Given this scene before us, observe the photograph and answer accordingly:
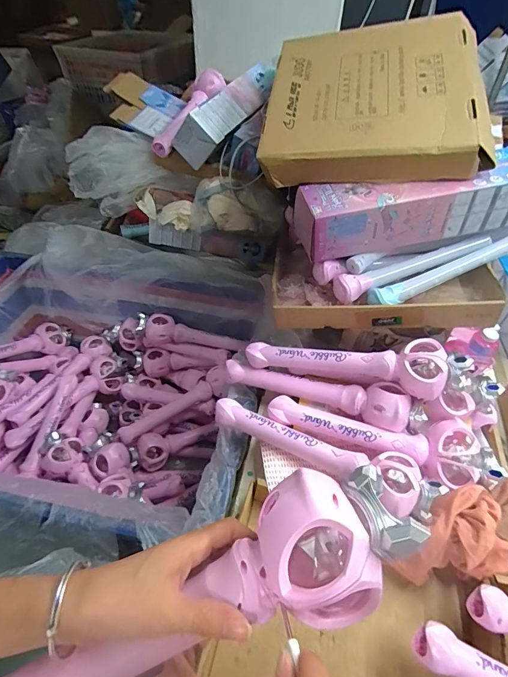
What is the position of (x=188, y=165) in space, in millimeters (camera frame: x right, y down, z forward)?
(-165, -437, 934)

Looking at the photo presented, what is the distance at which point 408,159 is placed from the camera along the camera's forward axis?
0.63 meters

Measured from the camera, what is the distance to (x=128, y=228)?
45.10 inches

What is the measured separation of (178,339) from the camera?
3.397ft

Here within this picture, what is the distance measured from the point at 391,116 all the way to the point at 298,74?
24.9 centimetres

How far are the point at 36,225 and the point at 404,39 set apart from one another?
1290 millimetres

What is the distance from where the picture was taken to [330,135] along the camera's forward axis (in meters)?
0.66

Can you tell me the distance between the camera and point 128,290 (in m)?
1.02

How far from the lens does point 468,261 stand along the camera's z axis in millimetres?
686

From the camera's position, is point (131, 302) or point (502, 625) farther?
point (131, 302)

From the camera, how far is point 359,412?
64.6 cm

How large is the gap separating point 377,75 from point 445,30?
0.587 feet

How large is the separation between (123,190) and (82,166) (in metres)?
0.15

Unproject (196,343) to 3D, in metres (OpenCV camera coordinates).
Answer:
(-0.161, 0.015, 1.054)

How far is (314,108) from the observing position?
0.71 metres

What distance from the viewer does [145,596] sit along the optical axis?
0.24m

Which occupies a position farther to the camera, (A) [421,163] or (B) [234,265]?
(B) [234,265]

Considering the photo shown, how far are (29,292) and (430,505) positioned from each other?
114.8cm

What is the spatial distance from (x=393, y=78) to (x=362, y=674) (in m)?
0.96

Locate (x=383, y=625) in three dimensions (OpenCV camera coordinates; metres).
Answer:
(0.179, 0.396, 0.521)

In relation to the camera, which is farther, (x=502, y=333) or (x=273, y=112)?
(x=502, y=333)

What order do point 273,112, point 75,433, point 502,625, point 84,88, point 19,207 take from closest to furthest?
point 502,625 → point 273,112 → point 75,433 → point 19,207 → point 84,88

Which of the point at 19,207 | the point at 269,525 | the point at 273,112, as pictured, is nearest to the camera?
the point at 269,525
